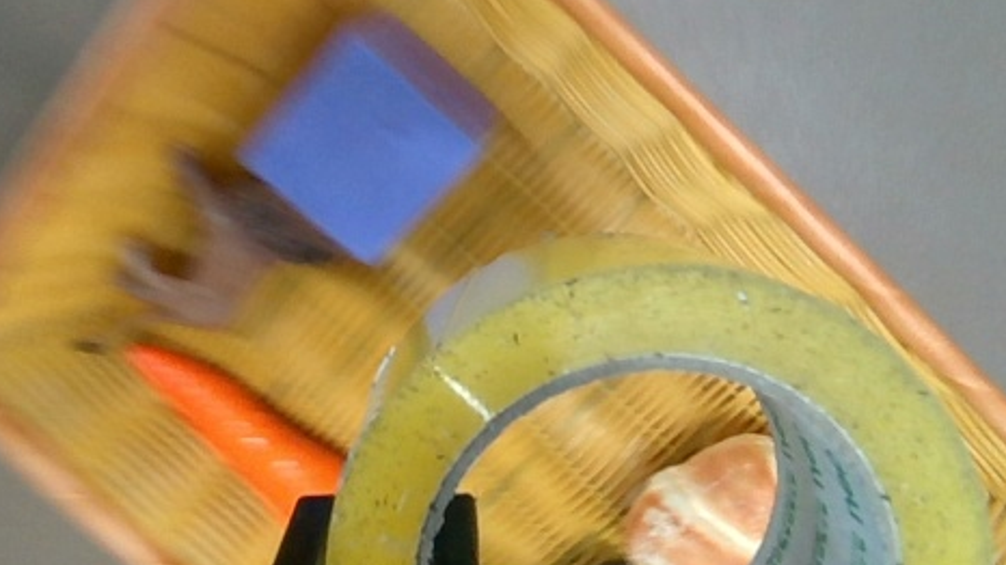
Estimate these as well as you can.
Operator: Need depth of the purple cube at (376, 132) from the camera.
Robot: about 28.2 centimeters
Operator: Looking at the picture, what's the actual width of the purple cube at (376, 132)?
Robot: about 6.3 centimeters
